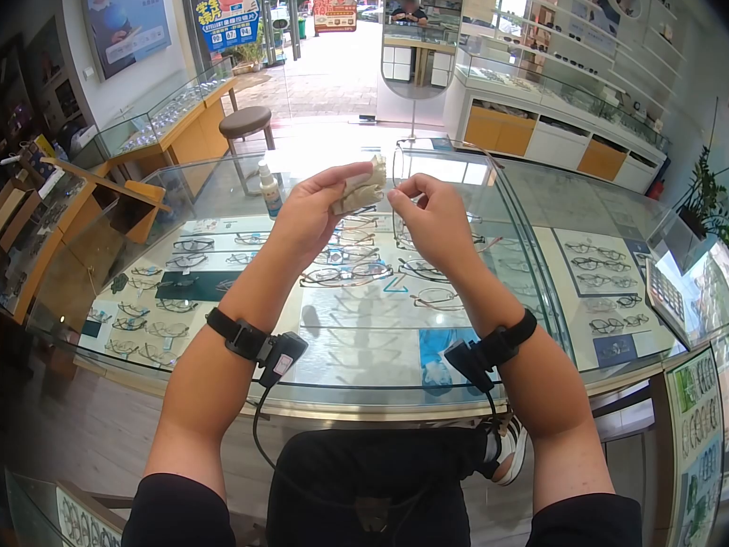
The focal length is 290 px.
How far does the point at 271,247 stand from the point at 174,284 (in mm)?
541

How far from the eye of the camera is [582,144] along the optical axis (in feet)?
5.844

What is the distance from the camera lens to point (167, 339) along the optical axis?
0.569m

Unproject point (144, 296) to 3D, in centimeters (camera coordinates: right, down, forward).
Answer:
(-61.2, 5.8, 63.6)

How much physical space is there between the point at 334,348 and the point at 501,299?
37.9 centimetres

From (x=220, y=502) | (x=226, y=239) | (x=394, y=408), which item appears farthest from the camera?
(x=226, y=239)

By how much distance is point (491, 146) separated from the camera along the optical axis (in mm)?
2047

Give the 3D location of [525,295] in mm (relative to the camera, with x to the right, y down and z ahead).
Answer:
(391, 52, 625)

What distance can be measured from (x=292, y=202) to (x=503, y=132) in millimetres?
2257

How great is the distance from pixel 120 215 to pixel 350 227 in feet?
1.758

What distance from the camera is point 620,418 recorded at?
0.981 metres

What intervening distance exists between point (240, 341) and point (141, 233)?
0.406 metres

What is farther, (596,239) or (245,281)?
(596,239)

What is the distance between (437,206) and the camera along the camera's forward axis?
28.9 cm

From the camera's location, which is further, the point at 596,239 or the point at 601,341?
the point at 596,239

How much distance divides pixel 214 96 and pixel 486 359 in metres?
2.339

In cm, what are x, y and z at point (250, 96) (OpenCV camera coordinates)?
(-184.9, -289.6, 381.4)

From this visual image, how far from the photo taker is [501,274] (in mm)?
657

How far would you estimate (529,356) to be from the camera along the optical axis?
0.259 m

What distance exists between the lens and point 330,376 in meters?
0.533

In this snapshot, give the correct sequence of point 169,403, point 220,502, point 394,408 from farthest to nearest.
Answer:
point 394,408, point 169,403, point 220,502

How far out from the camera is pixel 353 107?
351.1cm
